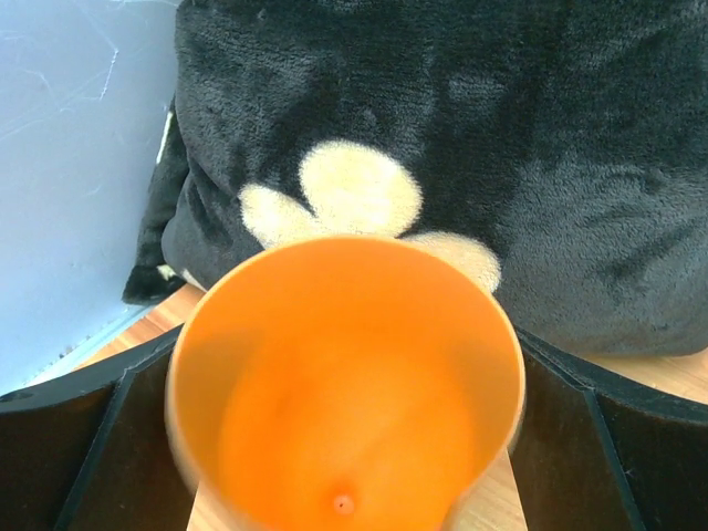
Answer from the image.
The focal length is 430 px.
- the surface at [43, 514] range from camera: 7 cm.
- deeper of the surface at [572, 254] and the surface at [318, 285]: The surface at [572, 254].
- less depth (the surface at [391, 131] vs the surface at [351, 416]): The surface at [351, 416].
